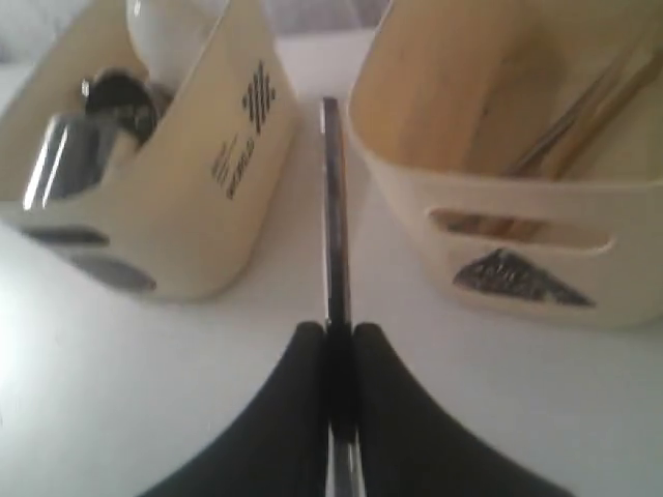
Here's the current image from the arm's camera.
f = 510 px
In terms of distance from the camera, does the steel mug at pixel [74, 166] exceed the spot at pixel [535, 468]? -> yes
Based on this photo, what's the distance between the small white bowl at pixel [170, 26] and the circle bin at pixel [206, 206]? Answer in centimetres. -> 15.3 cm
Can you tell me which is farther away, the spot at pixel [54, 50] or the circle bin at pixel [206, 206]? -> the spot at pixel [54, 50]
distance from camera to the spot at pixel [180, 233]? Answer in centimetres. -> 34.3 cm
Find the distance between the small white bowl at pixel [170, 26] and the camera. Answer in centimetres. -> 40.1 cm
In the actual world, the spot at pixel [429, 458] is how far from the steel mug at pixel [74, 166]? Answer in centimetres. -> 36.1 cm
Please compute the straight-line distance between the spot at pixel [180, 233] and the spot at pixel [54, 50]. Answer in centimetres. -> 20.4 cm
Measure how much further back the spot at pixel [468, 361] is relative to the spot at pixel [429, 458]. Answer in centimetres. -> 24.8 cm
